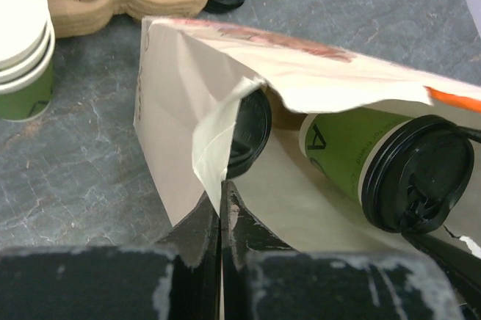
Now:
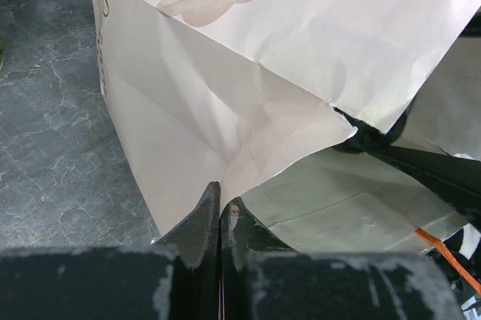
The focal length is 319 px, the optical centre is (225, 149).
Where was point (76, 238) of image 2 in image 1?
hidden
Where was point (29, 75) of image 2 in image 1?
[72, 112]
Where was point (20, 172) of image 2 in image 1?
[55, 198]
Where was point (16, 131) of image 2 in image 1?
[56, 161]
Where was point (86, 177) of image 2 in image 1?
[113, 207]
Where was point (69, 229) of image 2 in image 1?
hidden
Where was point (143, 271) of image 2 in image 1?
on the gripper
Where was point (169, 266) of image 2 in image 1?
on the gripper
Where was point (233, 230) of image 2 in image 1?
on the gripper
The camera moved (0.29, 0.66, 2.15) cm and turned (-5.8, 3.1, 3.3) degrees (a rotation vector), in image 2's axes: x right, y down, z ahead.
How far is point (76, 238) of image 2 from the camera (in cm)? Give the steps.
Same point in image 1: hidden, so can't triangulate
Depth ≈ 28.5 cm
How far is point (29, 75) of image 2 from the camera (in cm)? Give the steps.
Same point in image 1: (72, 112)
Lens distortion: small
Without the rotation = (72, 112) rotated by (5.8, -3.1, -3.3) degrees = (45, 87)
Shift in x = 45 − 29 = 16 px
Pixels from centre = 45 − 225 = -180 px
Depth = (focal length × move right − pixels from centre × move ahead) ÷ shift = (319 × 0.29 − (-180) × 2.15) ÷ 16 = (92.51 − (-387)) ÷ 16 = 479.51 ÷ 16 = 30.0 cm
